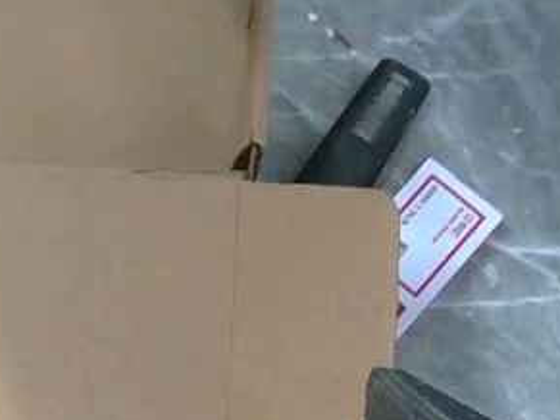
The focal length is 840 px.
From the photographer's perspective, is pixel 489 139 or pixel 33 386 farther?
pixel 489 139

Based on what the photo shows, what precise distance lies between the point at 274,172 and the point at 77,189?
0.322ft

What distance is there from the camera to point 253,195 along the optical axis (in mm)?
281

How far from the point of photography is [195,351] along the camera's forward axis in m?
0.267

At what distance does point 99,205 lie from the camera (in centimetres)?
28.0

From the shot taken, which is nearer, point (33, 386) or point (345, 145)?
point (33, 386)

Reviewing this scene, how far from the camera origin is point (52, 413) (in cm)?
26.0

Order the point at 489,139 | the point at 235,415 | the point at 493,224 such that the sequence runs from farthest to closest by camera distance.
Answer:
1. the point at 489,139
2. the point at 493,224
3. the point at 235,415

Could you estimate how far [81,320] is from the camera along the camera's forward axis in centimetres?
26.9

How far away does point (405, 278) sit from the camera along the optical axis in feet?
1.086

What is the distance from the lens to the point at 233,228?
0.914ft

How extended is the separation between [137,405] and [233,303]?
45 millimetres

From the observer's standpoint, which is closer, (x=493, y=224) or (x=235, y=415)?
(x=235, y=415)

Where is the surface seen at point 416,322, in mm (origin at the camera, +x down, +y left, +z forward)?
(45, -53, 341)

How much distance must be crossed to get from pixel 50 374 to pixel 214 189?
0.082m

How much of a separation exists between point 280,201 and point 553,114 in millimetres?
150

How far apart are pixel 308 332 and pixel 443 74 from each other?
155 mm

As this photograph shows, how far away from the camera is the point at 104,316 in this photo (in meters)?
0.269

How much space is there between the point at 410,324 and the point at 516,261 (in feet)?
0.166

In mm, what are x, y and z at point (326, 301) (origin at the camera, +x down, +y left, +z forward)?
(29, -14, 268)

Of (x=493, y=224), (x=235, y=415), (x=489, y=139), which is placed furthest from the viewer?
(x=489, y=139)

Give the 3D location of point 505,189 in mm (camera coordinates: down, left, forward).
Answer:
(-7, -90, 360)

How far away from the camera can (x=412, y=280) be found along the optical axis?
1.087 feet
